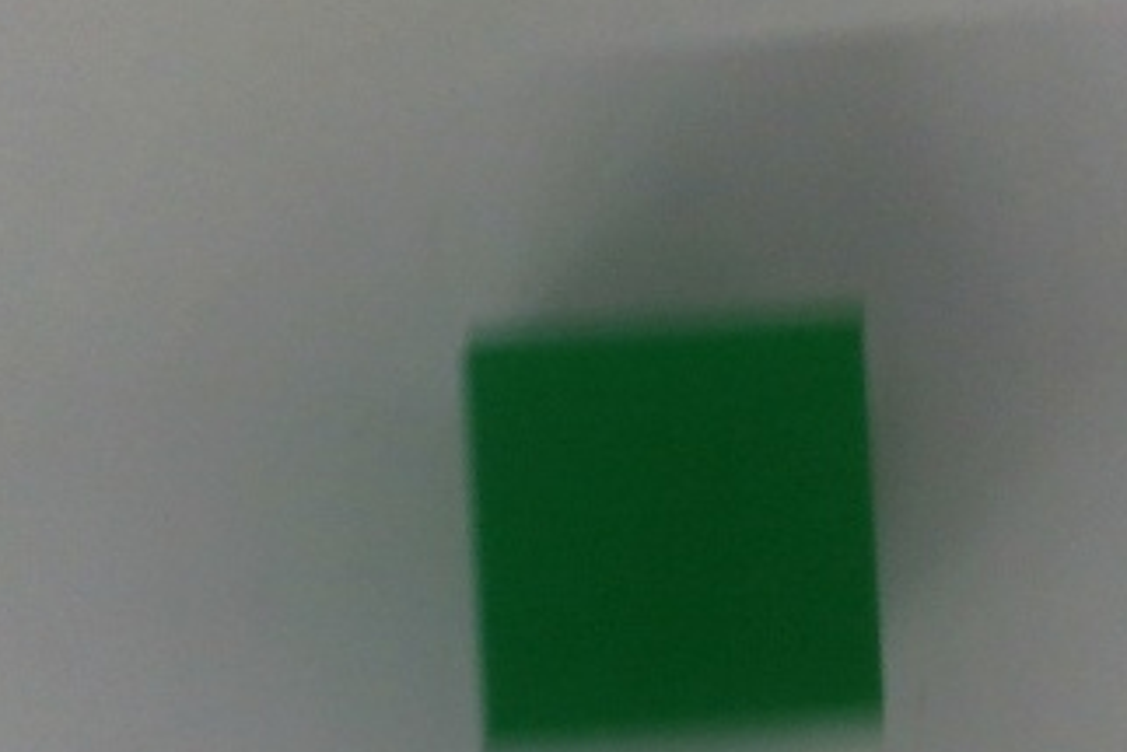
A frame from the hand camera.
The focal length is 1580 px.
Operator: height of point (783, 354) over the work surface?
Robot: It's 6 cm up.
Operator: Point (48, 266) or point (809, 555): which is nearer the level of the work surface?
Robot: Point (48, 266) is lower.
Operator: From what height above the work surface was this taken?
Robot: It's 25 cm up.
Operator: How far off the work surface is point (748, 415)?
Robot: It's 6 cm up.
